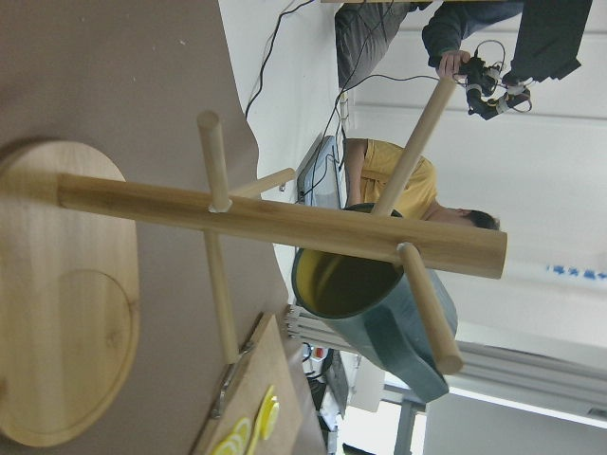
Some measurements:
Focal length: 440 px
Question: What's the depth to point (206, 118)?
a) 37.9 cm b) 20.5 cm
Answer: b)

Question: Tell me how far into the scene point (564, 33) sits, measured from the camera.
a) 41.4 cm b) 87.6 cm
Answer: b)

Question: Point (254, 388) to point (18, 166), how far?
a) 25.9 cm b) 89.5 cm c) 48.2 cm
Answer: c)

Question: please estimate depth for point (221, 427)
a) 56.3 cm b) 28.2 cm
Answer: a)

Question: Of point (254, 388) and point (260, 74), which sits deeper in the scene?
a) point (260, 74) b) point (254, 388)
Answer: a)

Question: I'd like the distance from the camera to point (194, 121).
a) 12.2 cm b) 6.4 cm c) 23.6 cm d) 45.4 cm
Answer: d)

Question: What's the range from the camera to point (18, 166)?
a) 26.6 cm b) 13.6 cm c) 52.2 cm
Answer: a)

